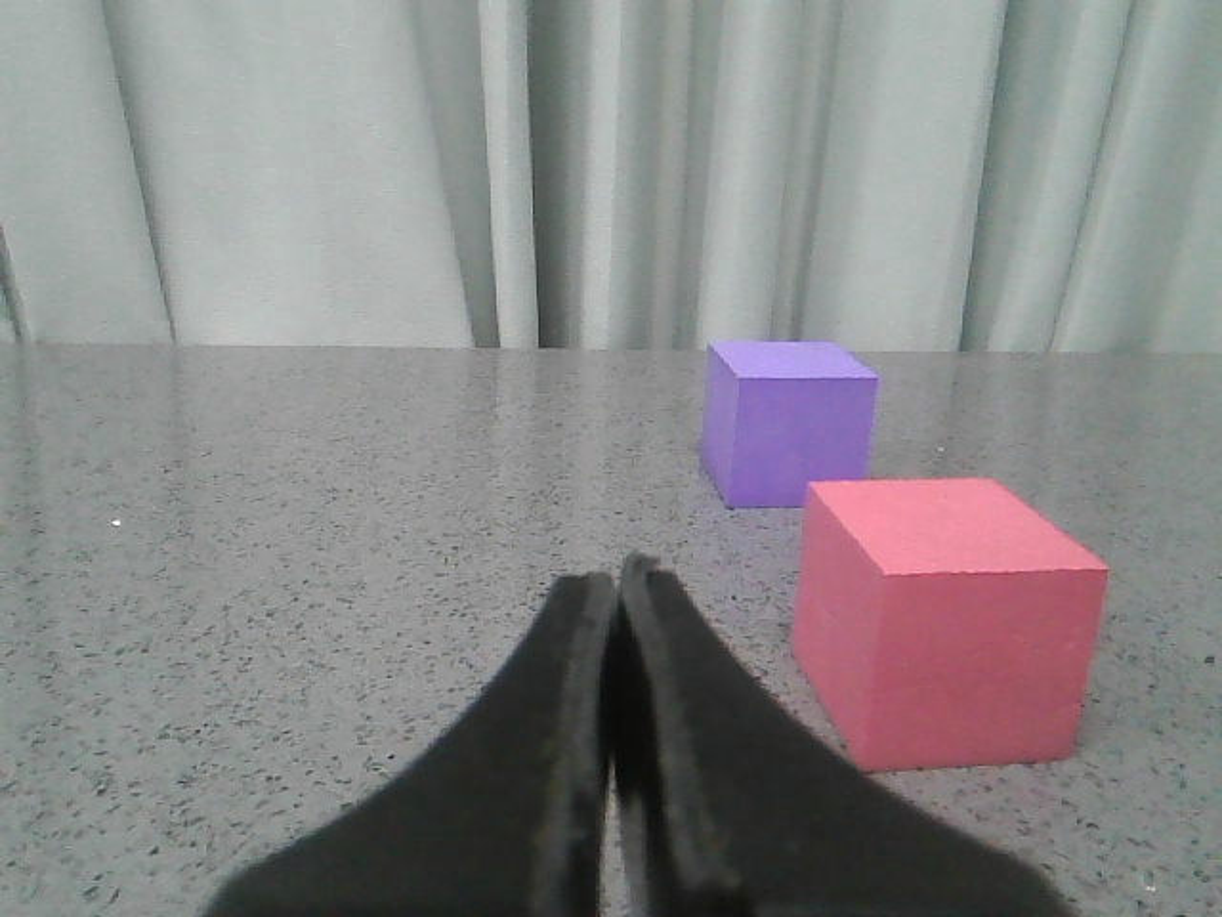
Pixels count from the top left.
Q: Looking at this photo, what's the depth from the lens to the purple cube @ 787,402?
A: Relative to the camera, the purple cube @ 787,402 sits at a depth of 39.2 cm.
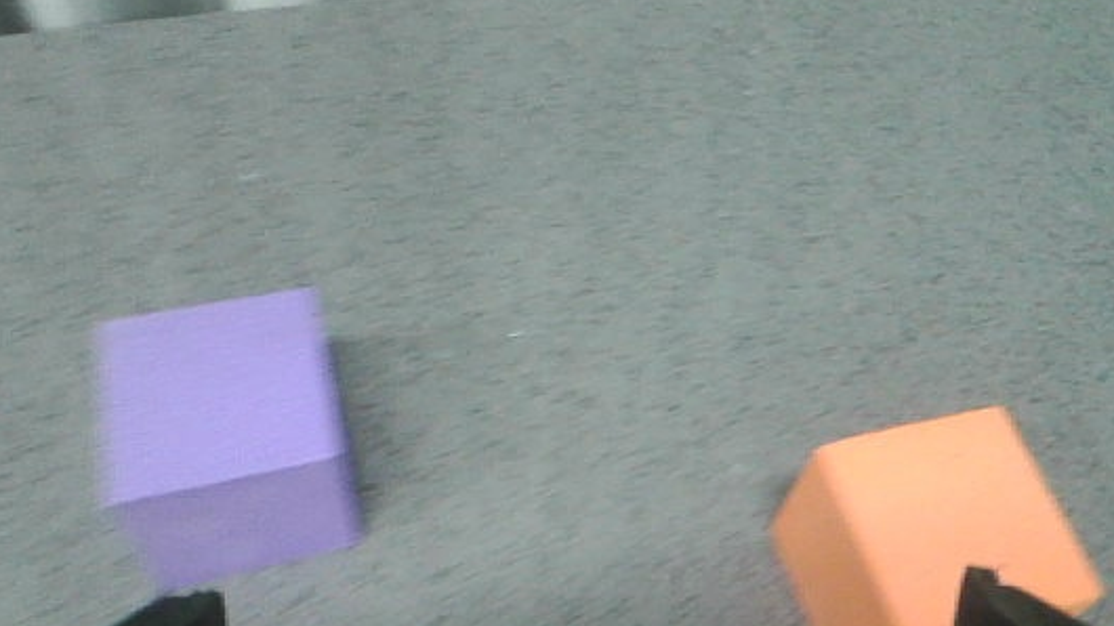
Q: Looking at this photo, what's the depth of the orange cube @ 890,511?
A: Relative to the camera, the orange cube @ 890,511 sits at a depth of 28.8 cm.
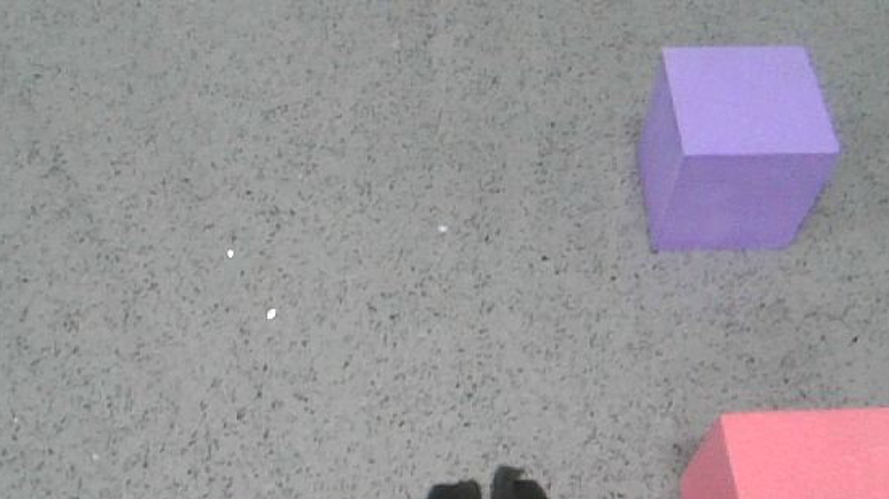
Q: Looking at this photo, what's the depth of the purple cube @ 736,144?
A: Relative to the camera, the purple cube @ 736,144 sits at a depth of 30.6 cm.
